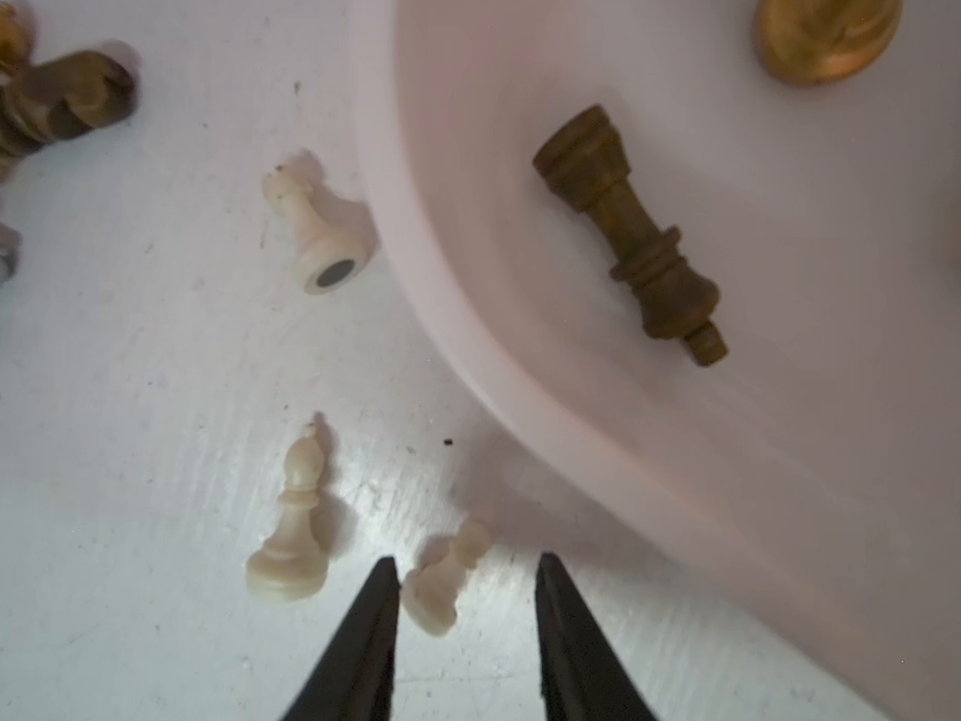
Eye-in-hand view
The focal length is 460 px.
Operator: If the white pawn and the brown rook swapped places, which way would the white pawn have to move across the image, right or left?
Robot: Right.
Operator: Which of the white pawn or the brown rook would a wiper moving upward from the image's bottom border reach sooner?
Robot: The white pawn.
Operator: If the brown rook were pushed sideways until it fit snugly against the white pawn, which way would it travel in the photo, left or right?
Robot: Left.
